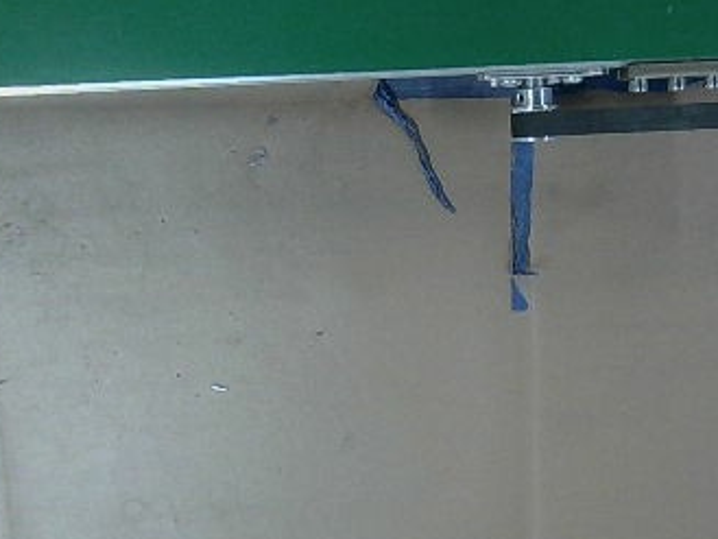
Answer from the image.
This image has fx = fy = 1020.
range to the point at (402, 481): 47.5 centimetres
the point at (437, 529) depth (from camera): 47.7 centimetres
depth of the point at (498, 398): 46.6 centimetres
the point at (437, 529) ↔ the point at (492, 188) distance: 16.3 centimetres
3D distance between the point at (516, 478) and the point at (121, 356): 19.1 centimetres
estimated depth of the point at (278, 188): 46.1 centimetres
